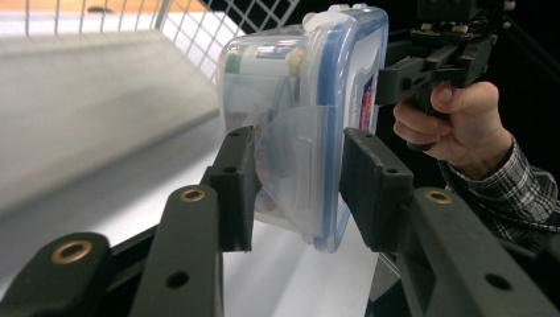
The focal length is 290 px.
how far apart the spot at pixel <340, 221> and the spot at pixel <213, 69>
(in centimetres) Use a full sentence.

The distance of the spot at pixel <340, 221> from the spot at pixel <213, 69> is about 38.3 centimetres.

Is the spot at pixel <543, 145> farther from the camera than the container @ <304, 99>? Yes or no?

yes

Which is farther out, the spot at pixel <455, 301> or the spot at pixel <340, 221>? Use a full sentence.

Between the spot at pixel <455, 301> and the spot at pixel <340, 221>, the object deeper in the scene is the spot at pixel <340, 221>.

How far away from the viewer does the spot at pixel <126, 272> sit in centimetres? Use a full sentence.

The spot at pixel <126, 272> is at a depth of 6.5 centimetres.

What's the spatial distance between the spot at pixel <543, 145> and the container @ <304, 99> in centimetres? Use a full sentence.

The Euclidean distance from the spot at pixel <543, 145> to the container @ <304, 99> measures 129.9 centimetres.

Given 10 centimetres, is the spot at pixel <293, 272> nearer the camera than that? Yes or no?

no

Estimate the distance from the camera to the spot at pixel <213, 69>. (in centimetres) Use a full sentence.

The range from the camera to the spot at pixel <213, 69> is 45.0 centimetres.

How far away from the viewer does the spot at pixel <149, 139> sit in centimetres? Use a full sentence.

Along the camera's viewing axis, the spot at pixel <149, 139> is 28.4 centimetres out.

